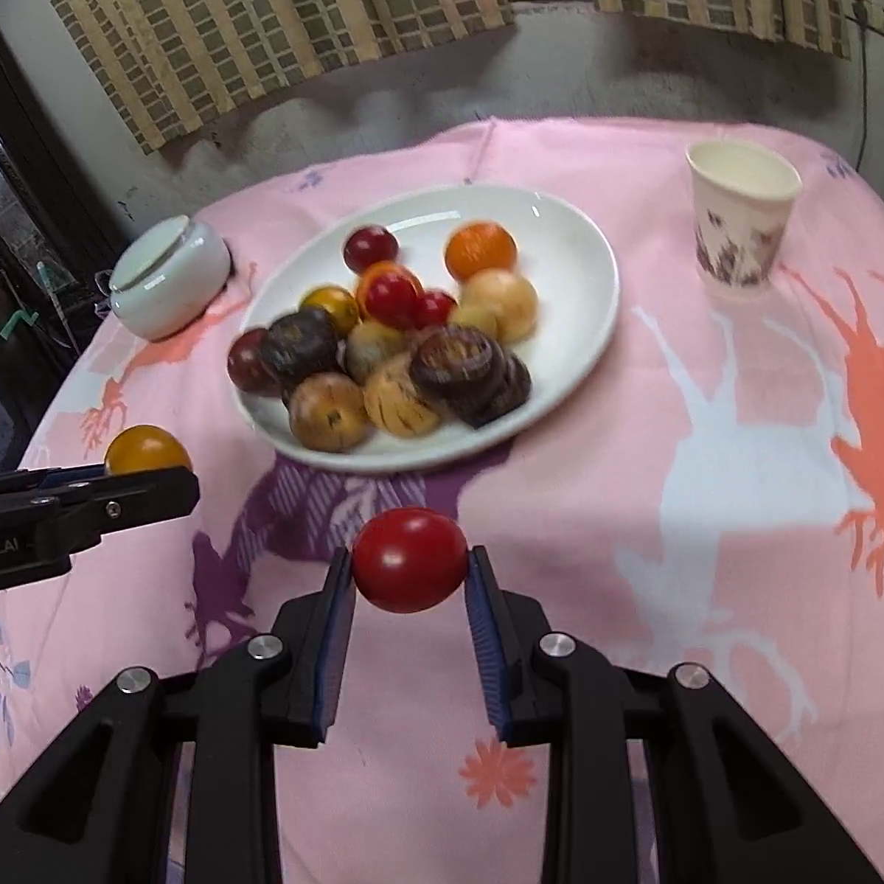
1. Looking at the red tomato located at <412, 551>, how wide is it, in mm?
Best guess: 30 mm.
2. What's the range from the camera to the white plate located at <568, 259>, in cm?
Depth: 26.5 cm.
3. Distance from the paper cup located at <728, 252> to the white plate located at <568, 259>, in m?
They're about 0.106 m apart.
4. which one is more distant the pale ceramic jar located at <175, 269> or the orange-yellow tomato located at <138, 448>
Farther: the pale ceramic jar
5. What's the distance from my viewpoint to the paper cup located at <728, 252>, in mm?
199 mm.
